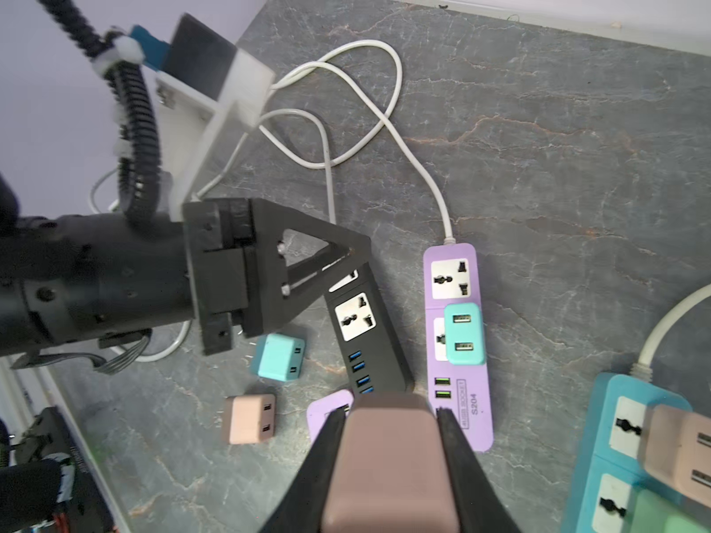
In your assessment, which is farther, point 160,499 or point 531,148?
point 160,499

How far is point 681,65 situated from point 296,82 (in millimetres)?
472

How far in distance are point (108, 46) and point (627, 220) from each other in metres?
0.369

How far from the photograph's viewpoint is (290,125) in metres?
0.448

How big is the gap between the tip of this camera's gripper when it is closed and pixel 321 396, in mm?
240

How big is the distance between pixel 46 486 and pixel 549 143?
660mm

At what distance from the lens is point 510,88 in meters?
0.324

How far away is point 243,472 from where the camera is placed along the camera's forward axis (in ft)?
1.085

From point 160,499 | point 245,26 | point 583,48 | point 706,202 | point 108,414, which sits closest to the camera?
point 706,202

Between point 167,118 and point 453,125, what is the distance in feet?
0.949

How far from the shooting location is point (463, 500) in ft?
0.198

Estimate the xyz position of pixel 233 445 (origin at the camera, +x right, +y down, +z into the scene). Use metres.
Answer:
(-0.129, 0.179, 0.344)

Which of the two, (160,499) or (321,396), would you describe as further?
(160,499)

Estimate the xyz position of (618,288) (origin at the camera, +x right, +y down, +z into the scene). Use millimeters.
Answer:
(226, 18, 235)

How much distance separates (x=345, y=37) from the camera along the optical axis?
1.497ft

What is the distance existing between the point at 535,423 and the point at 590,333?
8.4 centimetres

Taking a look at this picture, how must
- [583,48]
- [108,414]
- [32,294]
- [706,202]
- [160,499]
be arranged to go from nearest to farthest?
[32,294] < [706,202] < [583,48] < [160,499] < [108,414]

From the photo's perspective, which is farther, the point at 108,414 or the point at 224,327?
the point at 108,414

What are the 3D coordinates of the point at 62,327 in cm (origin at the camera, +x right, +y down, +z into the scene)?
(-12.4, 2.4, 14.4)

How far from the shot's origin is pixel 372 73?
414 millimetres

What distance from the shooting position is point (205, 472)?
0.349m

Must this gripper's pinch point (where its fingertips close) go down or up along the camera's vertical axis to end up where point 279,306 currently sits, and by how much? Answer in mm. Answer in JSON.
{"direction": "up", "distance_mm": 28}

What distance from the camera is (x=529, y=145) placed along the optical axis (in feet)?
0.978

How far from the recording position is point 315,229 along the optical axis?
179 millimetres

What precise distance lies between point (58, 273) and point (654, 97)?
46.3cm

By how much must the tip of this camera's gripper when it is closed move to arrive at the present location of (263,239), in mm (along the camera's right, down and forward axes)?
(-55, -60, 62)

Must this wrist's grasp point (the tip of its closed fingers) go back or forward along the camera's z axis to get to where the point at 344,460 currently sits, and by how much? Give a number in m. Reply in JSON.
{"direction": "back", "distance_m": 0.026}
